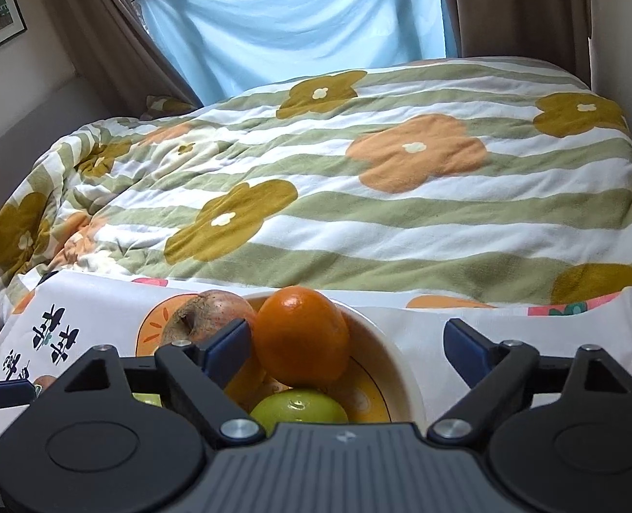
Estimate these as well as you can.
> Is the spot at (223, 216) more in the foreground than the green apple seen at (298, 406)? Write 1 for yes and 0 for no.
0
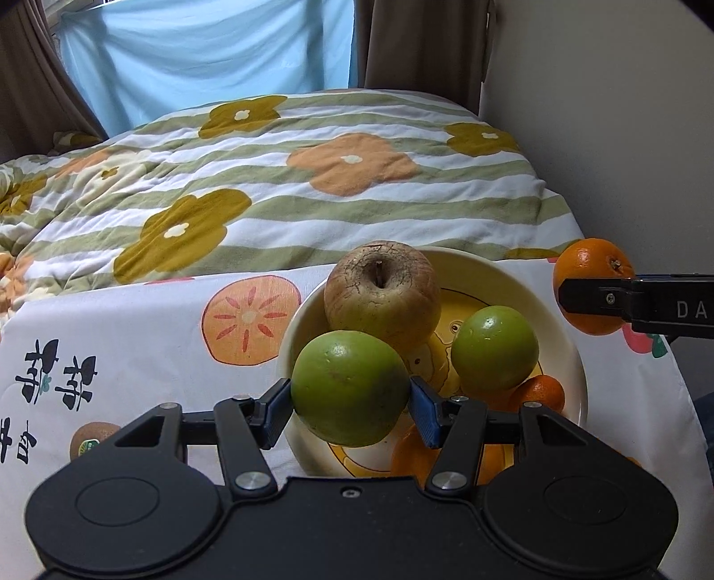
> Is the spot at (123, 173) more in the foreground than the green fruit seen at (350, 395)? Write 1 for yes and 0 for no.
0
